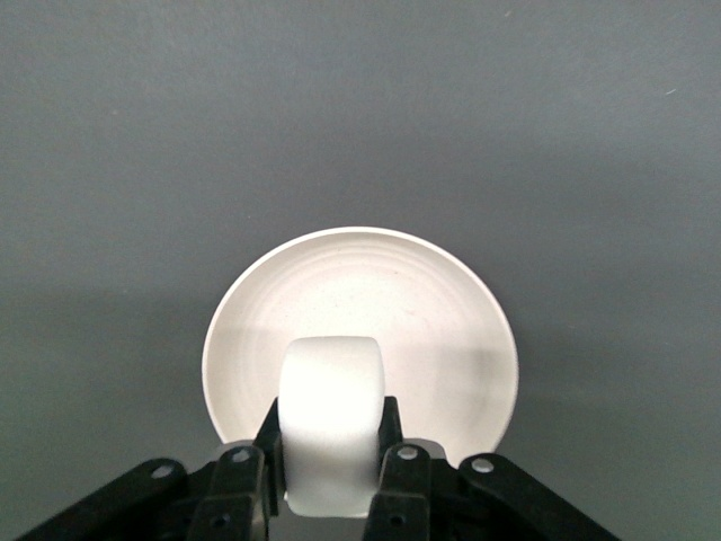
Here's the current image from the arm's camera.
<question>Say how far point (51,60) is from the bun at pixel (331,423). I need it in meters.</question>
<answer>Looks like 0.286 m.</answer>
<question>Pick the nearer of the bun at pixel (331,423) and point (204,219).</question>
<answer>Pretty sure it's the bun at pixel (331,423).</answer>
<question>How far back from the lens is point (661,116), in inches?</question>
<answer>I'd say 10.3 in.</answer>
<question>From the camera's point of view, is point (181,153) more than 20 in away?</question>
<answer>No</answer>
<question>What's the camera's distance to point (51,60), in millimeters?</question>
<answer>265 mm.</answer>
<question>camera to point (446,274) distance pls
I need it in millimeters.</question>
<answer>271 mm, roughly.</answer>
